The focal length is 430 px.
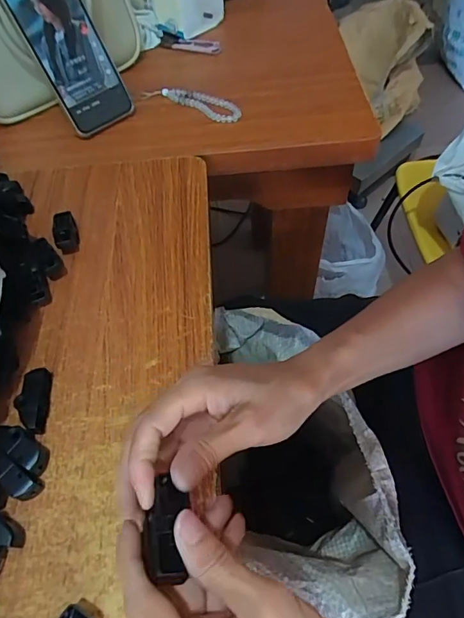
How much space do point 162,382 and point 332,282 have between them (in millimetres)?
590

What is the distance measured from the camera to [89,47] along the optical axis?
1.604ft

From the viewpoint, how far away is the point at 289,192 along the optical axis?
1.854ft

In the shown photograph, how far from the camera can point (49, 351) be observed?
0.36 m

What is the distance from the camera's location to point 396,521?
1.092 feet

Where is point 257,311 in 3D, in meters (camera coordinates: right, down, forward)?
(0.029, 0.003, 0.511)

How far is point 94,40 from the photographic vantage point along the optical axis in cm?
48.8

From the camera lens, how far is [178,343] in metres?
0.35

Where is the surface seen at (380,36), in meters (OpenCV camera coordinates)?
(0.393, -0.724, 1.153)

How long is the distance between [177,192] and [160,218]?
42 mm

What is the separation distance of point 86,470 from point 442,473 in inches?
11.39

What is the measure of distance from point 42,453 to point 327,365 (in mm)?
206

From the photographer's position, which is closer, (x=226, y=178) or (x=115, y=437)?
(x=115, y=437)

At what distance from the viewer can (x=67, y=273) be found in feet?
1.31

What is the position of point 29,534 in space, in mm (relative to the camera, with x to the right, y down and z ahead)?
(-132, 148, 282)

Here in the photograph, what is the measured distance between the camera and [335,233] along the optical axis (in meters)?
0.98

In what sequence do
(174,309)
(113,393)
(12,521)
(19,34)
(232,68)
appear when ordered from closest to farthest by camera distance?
(12,521)
(113,393)
(174,309)
(19,34)
(232,68)

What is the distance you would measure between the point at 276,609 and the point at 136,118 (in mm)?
512

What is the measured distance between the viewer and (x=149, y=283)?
387 millimetres

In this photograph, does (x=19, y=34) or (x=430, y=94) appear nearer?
(x=19, y=34)

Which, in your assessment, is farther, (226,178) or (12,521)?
(226,178)

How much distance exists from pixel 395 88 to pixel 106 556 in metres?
1.28

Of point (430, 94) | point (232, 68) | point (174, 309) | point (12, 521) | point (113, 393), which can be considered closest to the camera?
point (12, 521)
